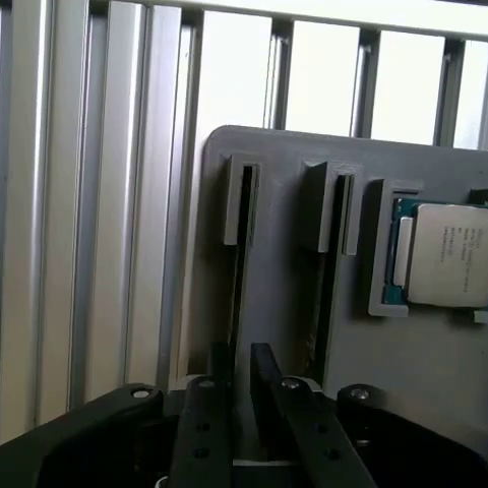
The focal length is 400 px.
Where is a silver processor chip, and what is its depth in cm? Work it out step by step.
Pixel: (455, 249)
Edges: (448, 306), (460, 206)
Apparent span = √((460 - 448)² + (306 - 206)²) = 101 px
True span ≈ 4.2 cm
Distance = focal length · true span / apparent span = 400 · 4.2 / 101 = 16.6 cm
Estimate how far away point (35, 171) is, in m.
0.178
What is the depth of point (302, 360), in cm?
17.9
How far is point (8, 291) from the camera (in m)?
0.182
